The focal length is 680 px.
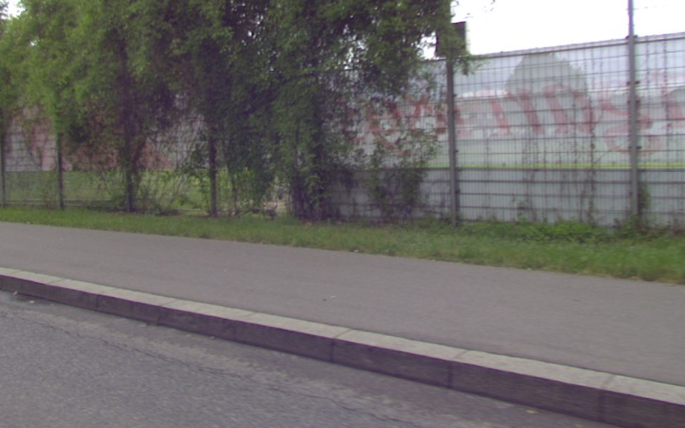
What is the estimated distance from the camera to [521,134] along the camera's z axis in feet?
34.0

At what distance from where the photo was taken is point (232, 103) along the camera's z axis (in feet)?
41.7

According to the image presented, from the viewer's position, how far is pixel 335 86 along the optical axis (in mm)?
11737

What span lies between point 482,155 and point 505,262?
10.5 ft

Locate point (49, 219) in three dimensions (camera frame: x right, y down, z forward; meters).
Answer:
(-6.62, 0.14, 14.76)

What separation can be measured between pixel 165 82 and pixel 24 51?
17.7ft

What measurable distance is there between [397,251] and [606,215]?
3.22m

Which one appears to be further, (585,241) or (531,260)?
(585,241)

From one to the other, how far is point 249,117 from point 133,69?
2.44 metres

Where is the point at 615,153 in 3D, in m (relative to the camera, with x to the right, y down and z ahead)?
(3.67, -0.83, 9.74)

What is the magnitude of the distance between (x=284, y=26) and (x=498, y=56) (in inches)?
140

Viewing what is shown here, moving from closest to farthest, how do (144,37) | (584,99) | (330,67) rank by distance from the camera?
(584,99) < (330,67) < (144,37)

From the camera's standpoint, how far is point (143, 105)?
1424cm

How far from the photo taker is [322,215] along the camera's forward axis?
12216mm

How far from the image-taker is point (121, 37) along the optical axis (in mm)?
13856

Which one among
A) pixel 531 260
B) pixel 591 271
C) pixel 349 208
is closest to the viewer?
pixel 591 271

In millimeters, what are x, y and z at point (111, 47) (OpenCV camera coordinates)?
(-5072, -3548, 14277)

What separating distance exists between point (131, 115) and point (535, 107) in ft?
27.5

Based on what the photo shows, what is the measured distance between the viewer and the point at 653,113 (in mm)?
9499

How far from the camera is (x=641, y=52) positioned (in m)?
9.48

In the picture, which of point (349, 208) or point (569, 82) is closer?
point (569, 82)

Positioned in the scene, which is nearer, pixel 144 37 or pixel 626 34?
pixel 626 34

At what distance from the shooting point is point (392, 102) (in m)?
11.3
